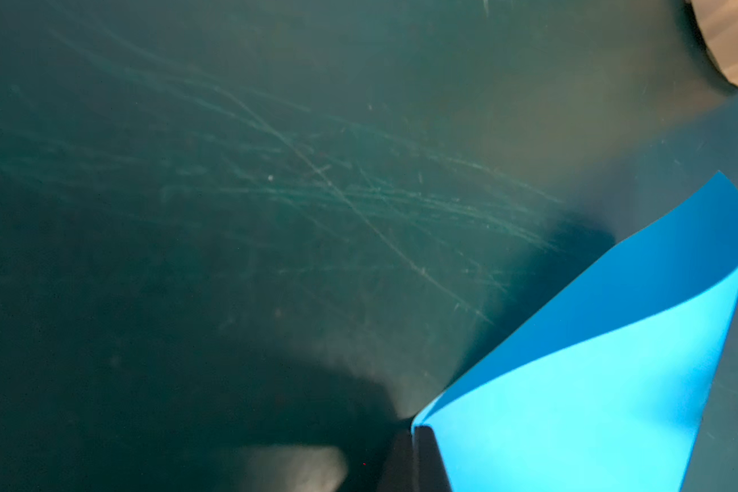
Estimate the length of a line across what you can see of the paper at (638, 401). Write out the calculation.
Real size ~ 6.9 cm
Edges: (551, 300), (688, 460)
Size in pixels = sqrt((688 - 551)**2 + (460 - 300)**2) = 211 px
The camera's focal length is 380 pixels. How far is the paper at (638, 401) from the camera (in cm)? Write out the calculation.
Depth = focal length * real size / size in pixels = 380 * 6.9 / 211 = 12.4 cm
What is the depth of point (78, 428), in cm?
6.6
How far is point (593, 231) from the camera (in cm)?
15.2
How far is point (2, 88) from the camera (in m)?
0.066
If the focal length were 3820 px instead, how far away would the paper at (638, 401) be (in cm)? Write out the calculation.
Depth = focal length * real size / size in pixels = 3820 * 6.9 / 211 = 124.9 cm
